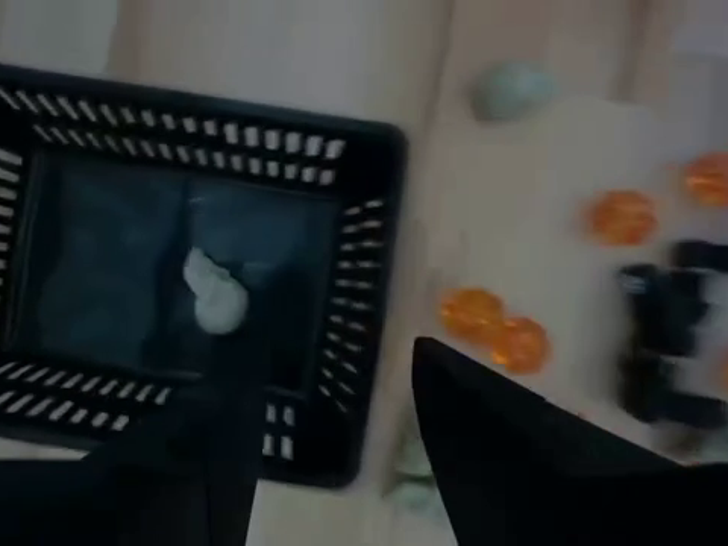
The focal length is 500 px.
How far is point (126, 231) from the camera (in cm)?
20.5
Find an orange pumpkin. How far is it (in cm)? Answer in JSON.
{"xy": [622, 213], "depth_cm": 19.6}
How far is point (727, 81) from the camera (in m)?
0.209
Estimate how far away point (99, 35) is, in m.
0.207
